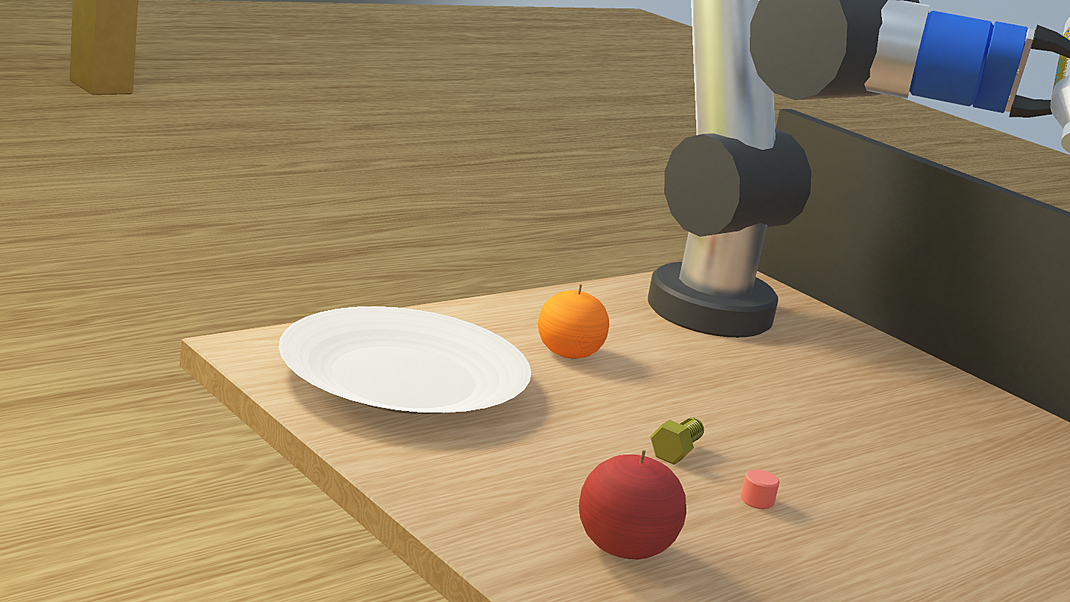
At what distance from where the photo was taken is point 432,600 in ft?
6.881

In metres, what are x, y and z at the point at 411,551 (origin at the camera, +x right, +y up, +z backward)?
(-0.090, -0.183, -1.051)

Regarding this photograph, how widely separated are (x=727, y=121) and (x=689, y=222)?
0.365 feet

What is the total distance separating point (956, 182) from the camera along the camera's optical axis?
5.092 feet

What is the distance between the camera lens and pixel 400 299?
318.0 cm

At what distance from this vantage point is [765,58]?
1253mm

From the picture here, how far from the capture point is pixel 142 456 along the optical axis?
7.731 feet

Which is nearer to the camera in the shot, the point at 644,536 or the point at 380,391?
the point at 644,536

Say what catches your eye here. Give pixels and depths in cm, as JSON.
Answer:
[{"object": "plate", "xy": [404, 360], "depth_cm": 131.9}]

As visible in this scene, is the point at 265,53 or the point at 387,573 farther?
the point at 265,53

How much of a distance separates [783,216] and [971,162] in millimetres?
4082

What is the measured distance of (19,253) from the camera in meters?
3.083

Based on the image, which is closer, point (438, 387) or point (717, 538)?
point (717, 538)

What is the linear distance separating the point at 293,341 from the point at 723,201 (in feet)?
1.523

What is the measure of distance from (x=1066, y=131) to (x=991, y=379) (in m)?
0.431

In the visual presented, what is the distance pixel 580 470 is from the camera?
1179mm

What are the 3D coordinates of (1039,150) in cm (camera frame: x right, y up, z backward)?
(200.5, 59.9, -574.0)

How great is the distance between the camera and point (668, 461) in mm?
1216
